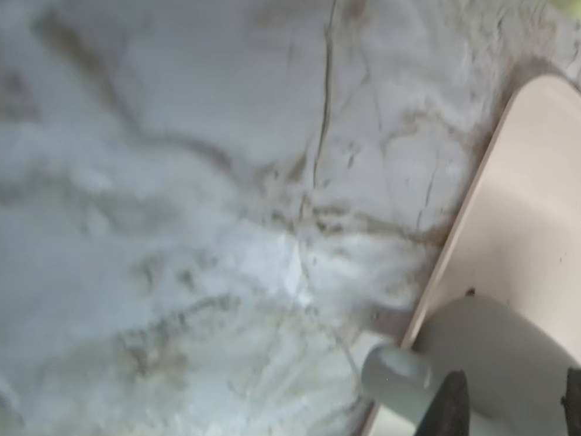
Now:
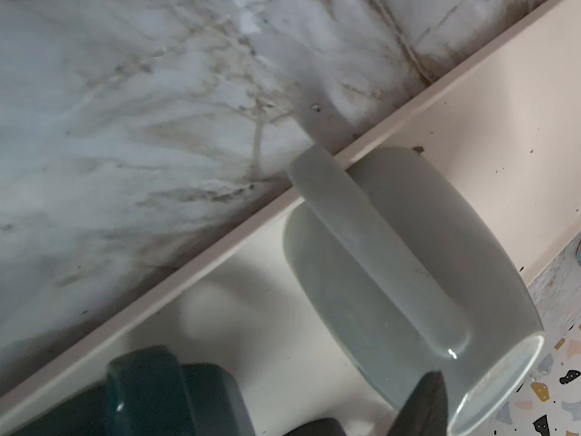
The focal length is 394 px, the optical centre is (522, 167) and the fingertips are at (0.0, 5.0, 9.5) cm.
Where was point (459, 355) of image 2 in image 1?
out of view
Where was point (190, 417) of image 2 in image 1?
out of view
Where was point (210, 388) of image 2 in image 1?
out of view
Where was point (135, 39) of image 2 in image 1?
[253, 349]
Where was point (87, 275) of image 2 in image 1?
out of view
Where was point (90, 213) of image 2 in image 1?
out of view
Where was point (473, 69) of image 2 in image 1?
[467, 211]
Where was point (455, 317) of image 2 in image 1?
out of view
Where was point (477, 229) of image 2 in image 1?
[530, 337]
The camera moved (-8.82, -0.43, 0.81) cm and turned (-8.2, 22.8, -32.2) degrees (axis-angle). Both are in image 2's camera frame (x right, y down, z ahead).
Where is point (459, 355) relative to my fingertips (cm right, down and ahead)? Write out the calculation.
Same point in image 1: out of view, so can't triangulate
Depth ≈ 13.1 cm
Right of the camera ≈ -2.1 cm
Down from the camera ≈ 5.8 cm
Offset = (right, down, depth) - fingertips = (-2.1, 5.8, 13.1) - (0.0, 5.0, 9.5) = (-2.1, 0.8, 3.6) cm
Would the fingertips close on that exact spot? no
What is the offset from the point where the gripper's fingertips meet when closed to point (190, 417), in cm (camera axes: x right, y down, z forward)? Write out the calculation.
Same point in image 1: out of view, so can't triangulate
Depth ≈ 12.6 cm
Right of the camera ≈ -10.6 cm
Down from the camera ≈ 7.5 cm
Offset = (right, down, depth) - fingertips = (-10.6, 7.5, 12.6) - (0.0, 5.0, 9.5) = (-10.6, 2.5, 3.1) cm
Would the fingertips close on that exact spot? no
